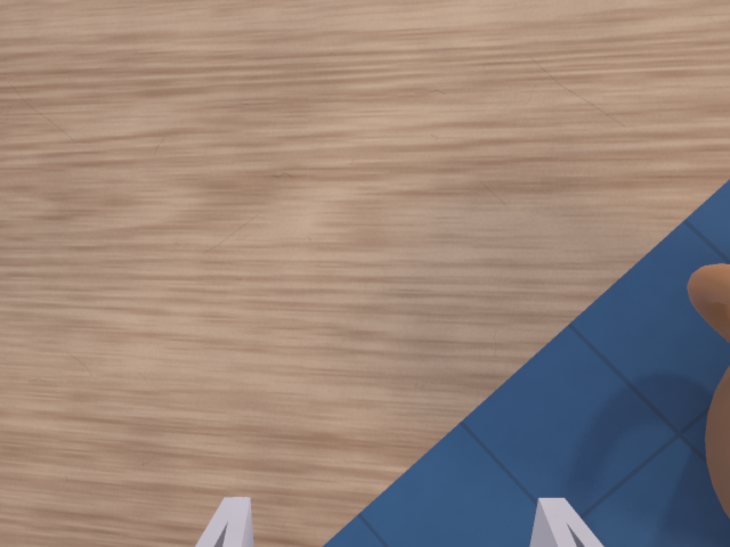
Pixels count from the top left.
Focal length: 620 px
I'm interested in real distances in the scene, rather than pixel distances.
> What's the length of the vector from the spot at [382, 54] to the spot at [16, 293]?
0.174 m.
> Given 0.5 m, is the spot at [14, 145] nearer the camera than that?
Yes.
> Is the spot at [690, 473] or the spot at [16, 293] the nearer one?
The spot at [690, 473].
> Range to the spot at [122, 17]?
0.242 m.
